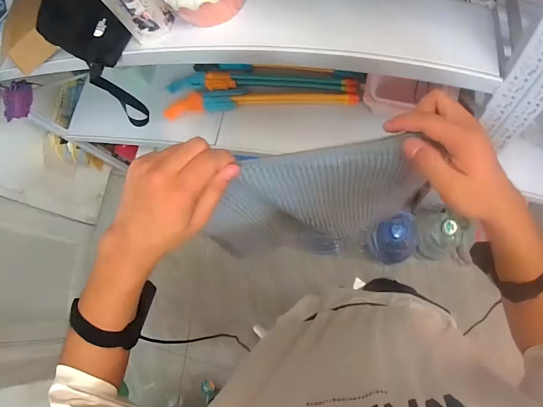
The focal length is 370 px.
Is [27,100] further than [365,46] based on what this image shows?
Yes

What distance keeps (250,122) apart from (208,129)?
0.15m

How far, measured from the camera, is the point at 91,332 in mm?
338

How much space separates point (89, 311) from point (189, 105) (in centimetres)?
95.7

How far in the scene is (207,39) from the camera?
625 millimetres

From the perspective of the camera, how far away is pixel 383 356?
36.4 cm

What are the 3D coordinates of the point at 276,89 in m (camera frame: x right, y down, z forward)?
(0.013, -0.354, 1.104)

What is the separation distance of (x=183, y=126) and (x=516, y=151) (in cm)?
110.3

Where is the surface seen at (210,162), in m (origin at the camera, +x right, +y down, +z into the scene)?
(-0.053, -0.036, 0.319)

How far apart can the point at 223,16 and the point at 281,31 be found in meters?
0.11

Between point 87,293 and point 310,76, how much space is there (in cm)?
91.7

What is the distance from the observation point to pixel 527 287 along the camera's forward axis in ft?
1.07

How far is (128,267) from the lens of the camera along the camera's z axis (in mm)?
332

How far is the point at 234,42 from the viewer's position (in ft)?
2.02

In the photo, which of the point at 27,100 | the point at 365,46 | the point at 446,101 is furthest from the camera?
the point at 27,100

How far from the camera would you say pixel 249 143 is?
1.10 meters

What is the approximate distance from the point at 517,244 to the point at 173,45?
64.5 cm

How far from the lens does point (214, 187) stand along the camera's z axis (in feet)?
1.09

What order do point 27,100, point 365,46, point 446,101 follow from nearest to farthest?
point 446,101, point 365,46, point 27,100

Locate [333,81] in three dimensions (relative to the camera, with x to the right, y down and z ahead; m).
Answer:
(0.184, -0.368, 1.061)

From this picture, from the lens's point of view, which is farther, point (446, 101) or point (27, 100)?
point (27, 100)

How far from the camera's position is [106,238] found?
0.33 metres
